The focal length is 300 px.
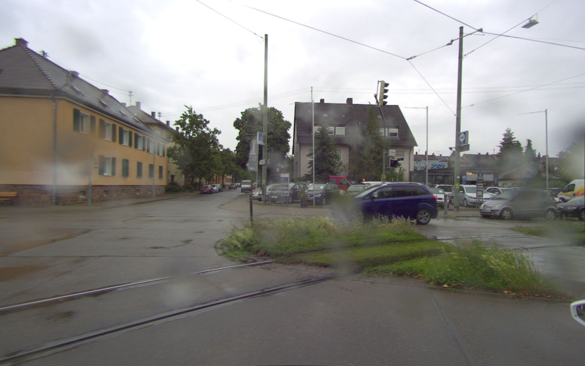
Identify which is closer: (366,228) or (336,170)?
(366,228)

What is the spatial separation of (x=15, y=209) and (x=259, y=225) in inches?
666

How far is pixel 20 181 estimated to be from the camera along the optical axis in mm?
18701

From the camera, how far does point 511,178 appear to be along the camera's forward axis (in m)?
49.2

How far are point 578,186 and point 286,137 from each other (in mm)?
28291

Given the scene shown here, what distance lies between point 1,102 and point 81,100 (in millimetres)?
4108

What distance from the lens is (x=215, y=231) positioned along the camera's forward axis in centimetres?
878

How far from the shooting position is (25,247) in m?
18.6

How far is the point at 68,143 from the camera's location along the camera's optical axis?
19583mm

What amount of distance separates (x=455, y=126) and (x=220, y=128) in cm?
3469

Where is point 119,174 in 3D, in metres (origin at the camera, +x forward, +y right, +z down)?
(26.54, -15.50, -0.90)

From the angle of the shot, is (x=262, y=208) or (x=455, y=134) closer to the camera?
(x=262, y=208)

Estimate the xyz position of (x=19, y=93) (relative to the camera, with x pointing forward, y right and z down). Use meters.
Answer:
(18.49, -16.99, -5.45)

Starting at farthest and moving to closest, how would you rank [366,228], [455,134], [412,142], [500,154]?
1. [500,154]
2. [412,142]
3. [455,134]
4. [366,228]

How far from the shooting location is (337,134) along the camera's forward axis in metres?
40.8

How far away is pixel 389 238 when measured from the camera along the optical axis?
793 centimetres

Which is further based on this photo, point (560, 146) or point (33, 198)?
point (560, 146)

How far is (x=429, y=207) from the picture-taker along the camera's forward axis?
485 inches

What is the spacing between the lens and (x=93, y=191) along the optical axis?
22667mm

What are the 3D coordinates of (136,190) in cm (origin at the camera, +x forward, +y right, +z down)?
(3061, -1614, 55)

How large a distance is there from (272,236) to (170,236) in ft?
9.21

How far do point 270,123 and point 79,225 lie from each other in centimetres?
2848

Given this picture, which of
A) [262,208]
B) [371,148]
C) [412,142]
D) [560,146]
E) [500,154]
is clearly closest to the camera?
[262,208]
